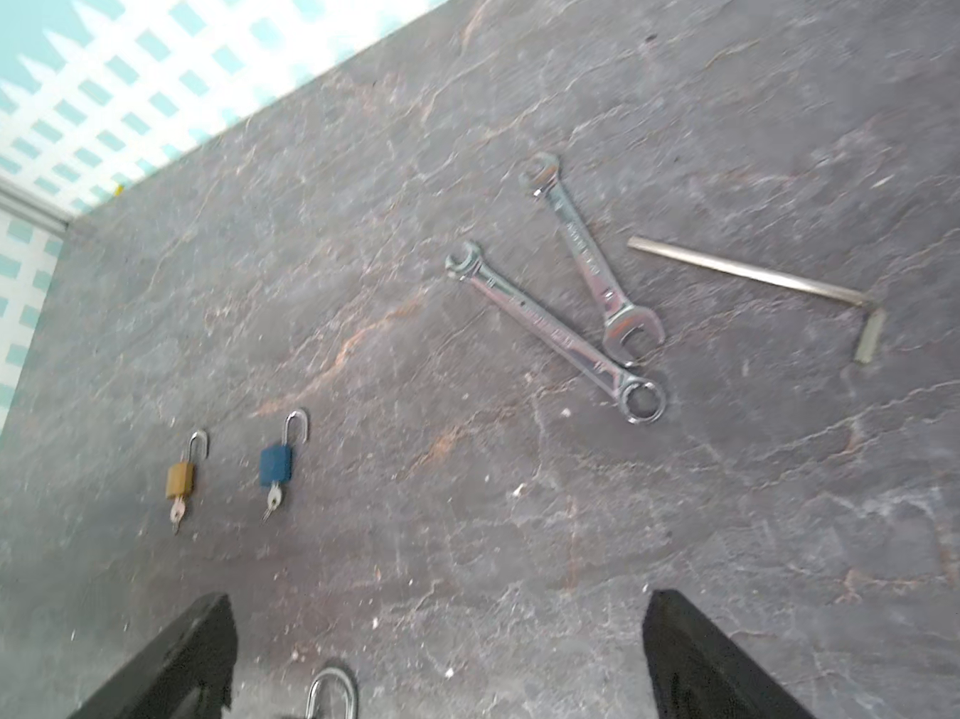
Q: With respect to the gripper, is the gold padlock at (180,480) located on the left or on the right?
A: Left.
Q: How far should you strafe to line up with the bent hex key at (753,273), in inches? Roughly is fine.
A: Right: 6 in.
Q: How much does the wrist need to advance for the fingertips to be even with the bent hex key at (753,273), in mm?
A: About 161 mm.
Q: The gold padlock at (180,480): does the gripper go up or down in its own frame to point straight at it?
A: Down.
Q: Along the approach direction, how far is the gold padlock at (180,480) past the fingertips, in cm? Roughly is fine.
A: About 25 cm.
